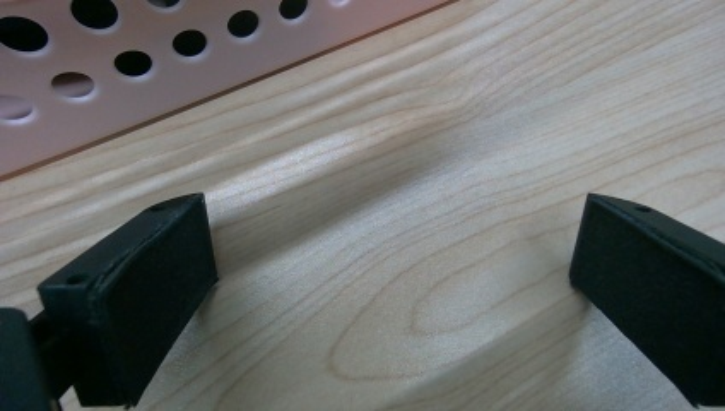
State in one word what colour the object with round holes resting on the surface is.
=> Pink
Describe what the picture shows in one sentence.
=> Two black gripper fingers are held open over a pale wood-grain surface, with part of a pinkish object with rows of round holes at the top left.
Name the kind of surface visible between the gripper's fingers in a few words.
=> Light wood-grain tabletop
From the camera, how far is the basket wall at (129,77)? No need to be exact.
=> 10 cm
